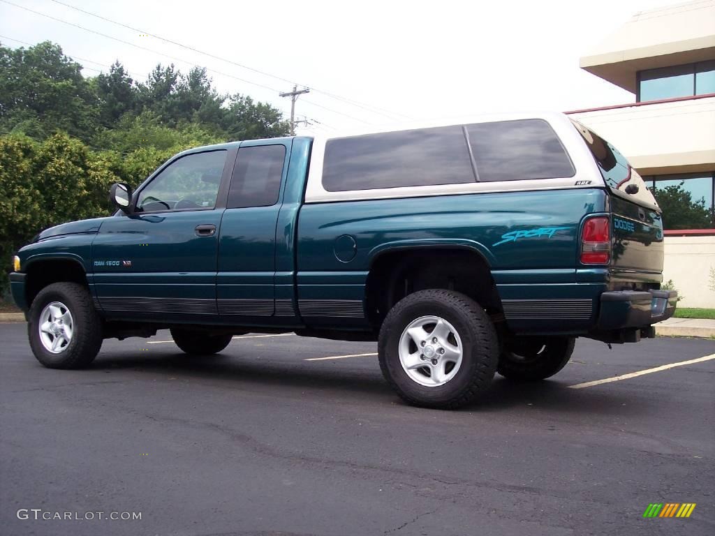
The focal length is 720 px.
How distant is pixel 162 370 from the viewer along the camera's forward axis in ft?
22.6

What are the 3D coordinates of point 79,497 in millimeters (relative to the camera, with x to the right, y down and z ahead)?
(-1243, 1030, 3215)

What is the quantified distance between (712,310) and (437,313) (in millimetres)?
12348

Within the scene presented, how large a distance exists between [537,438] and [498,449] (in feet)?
1.31

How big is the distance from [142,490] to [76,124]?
5594 cm

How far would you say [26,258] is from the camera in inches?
276

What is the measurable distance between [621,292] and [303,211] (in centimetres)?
239

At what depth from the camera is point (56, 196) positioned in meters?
14.7

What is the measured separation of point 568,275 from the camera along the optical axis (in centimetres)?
454

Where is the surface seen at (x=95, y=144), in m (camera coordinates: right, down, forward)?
(-18.47, -8.73, 50.56)

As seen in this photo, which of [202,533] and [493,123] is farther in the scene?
[493,123]

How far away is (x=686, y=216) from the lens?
17609 millimetres

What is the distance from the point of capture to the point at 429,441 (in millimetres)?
4180

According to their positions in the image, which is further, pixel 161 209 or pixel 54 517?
pixel 161 209

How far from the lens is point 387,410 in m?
5.05

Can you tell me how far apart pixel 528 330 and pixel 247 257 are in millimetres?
2283

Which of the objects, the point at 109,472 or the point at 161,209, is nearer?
the point at 109,472

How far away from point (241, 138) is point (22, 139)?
46786 millimetres

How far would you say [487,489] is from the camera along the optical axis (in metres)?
3.36

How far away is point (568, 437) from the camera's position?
170 inches

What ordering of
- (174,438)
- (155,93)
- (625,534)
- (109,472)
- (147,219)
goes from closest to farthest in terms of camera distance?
(625,534) < (109,472) < (174,438) < (147,219) < (155,93)

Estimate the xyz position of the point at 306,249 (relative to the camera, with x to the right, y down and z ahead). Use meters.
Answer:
(-0.39, -0.14, 5.47)

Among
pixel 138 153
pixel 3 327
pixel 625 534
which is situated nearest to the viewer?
pixel 625 534
